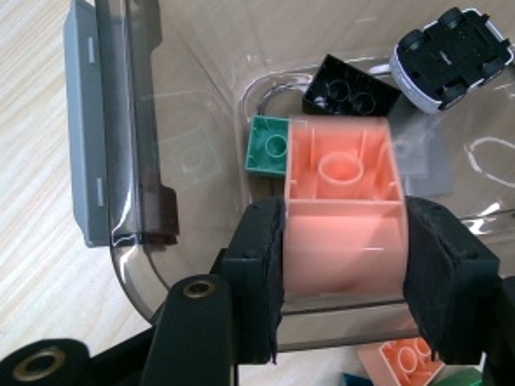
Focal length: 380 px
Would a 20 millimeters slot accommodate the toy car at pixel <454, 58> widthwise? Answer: nope
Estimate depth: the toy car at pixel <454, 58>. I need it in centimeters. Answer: 20 centimeters
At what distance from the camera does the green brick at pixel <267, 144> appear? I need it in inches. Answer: 9 inches
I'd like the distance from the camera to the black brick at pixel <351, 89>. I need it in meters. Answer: 0.22 meters
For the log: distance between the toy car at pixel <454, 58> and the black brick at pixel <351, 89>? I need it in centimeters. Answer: 6 centimeters
